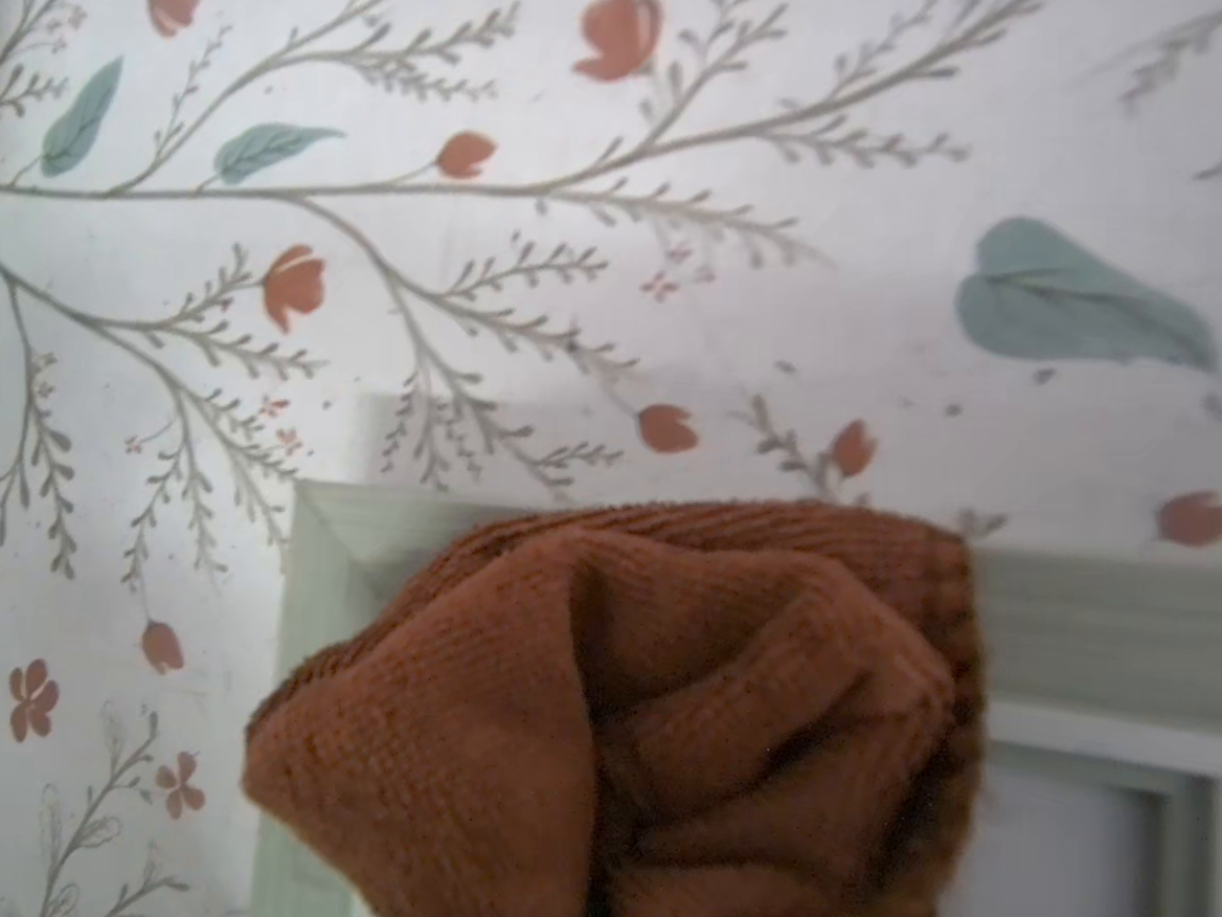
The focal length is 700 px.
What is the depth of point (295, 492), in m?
0.140
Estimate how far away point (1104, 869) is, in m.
0.093
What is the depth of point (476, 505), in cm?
12.6
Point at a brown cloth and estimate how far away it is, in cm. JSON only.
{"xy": [513, 780], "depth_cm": 7.7}
